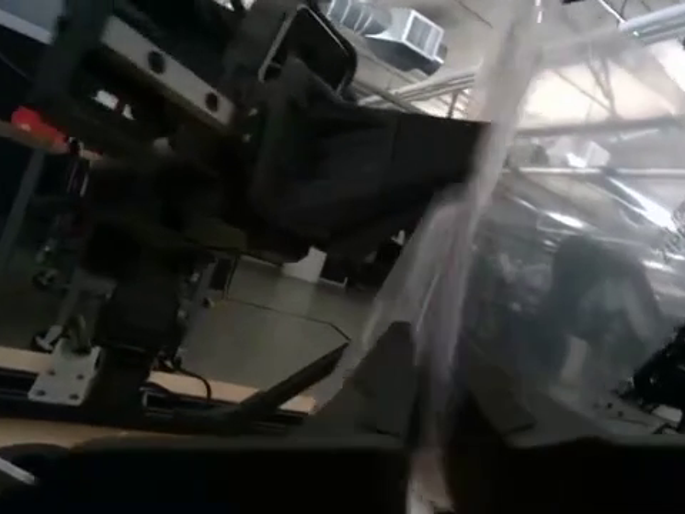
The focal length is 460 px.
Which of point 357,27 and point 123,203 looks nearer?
point 123,203

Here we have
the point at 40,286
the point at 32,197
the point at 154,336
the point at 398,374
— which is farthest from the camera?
the point at 40,286

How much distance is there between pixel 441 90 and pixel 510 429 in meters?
4.339

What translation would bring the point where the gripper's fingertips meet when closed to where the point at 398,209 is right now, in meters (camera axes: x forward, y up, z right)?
(0.055, 0.037, 0.001)

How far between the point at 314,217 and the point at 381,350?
0.276 ft

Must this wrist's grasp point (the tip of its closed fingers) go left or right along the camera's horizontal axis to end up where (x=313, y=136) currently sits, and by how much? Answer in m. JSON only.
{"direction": "left", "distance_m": 0.030}

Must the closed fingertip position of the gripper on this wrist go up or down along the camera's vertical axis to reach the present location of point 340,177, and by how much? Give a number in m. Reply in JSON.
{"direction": "up", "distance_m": 0.048}

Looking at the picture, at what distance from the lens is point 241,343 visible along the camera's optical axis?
3.511 metres

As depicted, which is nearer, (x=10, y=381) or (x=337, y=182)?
(x=337, y=182)

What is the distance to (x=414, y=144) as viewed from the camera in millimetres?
157

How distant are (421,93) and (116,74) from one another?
4257 mm

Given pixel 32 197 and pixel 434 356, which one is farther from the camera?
pixel 32 197

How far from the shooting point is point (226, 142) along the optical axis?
166mm

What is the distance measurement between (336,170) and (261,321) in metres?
4.300

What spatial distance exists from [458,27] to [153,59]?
4082mm

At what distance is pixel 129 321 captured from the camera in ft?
1.676

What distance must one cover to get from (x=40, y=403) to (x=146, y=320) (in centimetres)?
13.0

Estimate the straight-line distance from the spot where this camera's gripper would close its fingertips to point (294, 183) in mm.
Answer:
80

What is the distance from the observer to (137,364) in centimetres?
54.1

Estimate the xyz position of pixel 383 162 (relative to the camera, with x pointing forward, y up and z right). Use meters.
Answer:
(0.158, 0.032, 0.014)

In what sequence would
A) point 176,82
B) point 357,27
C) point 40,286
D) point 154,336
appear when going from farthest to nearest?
point 357,27 → point 40,286 → point 154,336 → point 176,82

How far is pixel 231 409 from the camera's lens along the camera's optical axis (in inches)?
23.92

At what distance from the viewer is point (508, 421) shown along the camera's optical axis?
0.060 m

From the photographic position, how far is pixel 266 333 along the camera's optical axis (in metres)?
4.002

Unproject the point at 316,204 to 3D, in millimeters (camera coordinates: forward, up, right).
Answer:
(159, 18, -9)

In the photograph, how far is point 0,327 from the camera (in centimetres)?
237.8

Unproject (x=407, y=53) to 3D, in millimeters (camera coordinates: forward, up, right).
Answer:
(3561, 1578, 507)
